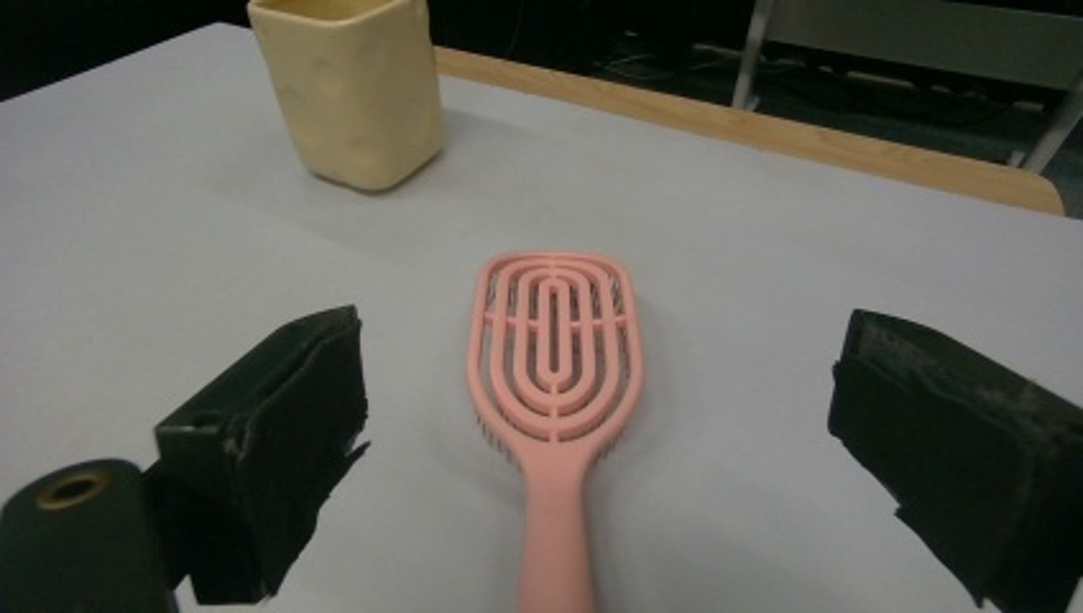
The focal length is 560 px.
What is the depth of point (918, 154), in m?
0.436
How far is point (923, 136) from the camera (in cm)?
159.5
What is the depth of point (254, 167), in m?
0.398
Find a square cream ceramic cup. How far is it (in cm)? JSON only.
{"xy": [348, 47], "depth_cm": 29.8}
